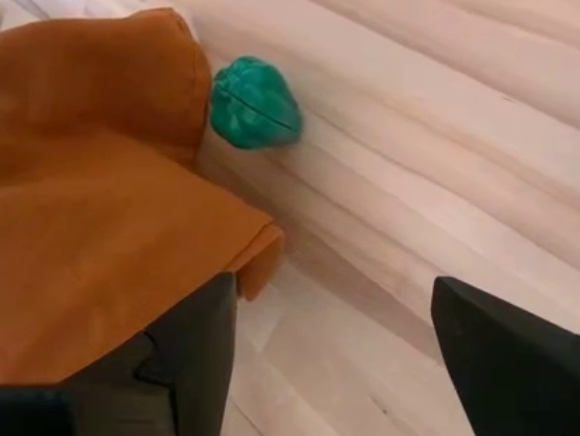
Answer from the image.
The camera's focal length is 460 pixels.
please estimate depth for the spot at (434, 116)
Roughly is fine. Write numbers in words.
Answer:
Twenty-four centimetres
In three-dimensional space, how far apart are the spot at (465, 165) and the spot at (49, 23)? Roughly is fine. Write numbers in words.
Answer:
Twenty-one centimetres
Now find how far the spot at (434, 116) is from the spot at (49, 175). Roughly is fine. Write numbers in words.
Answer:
Nineteen centimetres
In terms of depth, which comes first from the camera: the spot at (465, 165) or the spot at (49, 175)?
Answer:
The spot at (49, 175)
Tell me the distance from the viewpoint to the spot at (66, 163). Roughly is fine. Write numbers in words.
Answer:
Twenty centimetres
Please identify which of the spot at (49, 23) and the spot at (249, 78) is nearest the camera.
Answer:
The spot at (49, 23)
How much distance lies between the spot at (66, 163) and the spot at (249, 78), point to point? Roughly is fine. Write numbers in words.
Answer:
Ten centimetres
